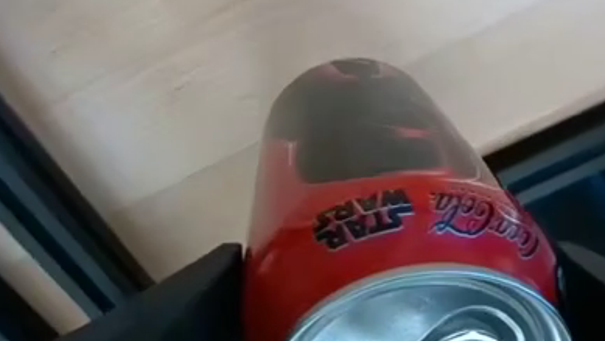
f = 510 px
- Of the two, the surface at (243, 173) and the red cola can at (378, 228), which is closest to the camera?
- the red cola can at (378, 228)
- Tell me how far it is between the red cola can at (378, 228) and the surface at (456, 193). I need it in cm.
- Around 1.4 centimeters.
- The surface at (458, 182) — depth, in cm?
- 8.3 centimeters, roughly.
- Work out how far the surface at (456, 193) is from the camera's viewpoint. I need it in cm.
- 8.0 centimeters from the camera.
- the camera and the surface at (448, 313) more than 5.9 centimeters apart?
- Yes.
